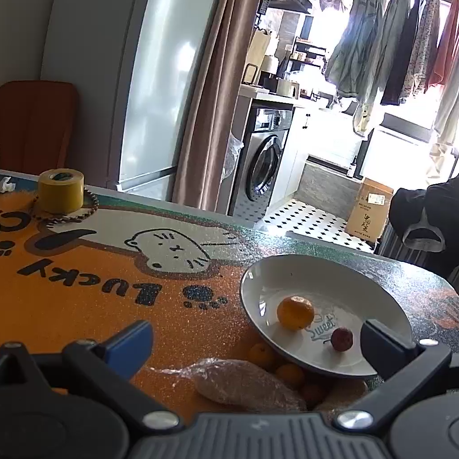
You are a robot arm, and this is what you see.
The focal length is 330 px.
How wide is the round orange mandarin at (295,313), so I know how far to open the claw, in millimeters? about 41 millimeters
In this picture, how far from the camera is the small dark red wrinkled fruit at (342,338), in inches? about 13.1 inches
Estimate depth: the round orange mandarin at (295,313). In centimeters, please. about 34.2 centimeters
